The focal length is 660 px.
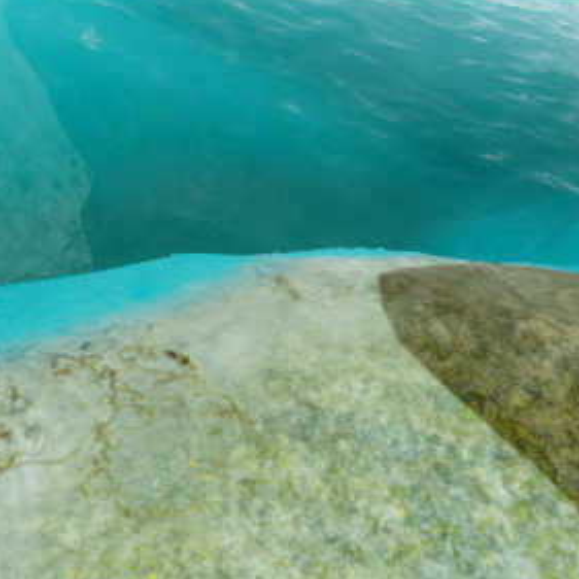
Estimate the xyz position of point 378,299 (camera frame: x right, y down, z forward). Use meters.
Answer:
(0.95, 0.10, 6.98)

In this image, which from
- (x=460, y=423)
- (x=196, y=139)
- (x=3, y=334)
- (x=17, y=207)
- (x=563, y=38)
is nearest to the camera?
(x=460, y=423)

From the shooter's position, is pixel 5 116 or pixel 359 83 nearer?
pixel 5 116

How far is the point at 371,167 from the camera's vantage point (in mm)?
17983

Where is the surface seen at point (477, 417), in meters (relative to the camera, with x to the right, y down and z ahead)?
(1.69, 1.14, 5.88)

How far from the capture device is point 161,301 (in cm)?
672

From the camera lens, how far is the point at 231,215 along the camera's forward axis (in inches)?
654

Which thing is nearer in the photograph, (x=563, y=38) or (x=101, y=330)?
(x=101, y=330)

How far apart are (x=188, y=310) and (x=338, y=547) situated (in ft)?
9.17

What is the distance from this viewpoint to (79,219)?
1463 cm

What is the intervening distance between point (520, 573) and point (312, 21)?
1561cm

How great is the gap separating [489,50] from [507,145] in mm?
3169

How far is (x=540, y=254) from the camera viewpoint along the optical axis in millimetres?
12882

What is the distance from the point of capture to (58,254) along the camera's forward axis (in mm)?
14117

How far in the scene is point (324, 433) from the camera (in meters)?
5.45

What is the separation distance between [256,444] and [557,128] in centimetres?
1847

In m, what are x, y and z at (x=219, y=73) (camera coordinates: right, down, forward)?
(-1.75, -5.49, 16.60)

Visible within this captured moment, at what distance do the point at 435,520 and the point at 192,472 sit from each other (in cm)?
187

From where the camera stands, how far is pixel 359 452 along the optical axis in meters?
5.35

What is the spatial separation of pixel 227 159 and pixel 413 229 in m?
5.11

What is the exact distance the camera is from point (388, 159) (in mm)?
18046

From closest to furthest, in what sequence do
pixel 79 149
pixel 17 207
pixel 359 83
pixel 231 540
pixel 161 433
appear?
1. pixel 231 540
2. pixel 161 433
3. pixel 17 207
4. pixel 79 149
5. pixel 359 83

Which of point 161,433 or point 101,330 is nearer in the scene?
point 161,433
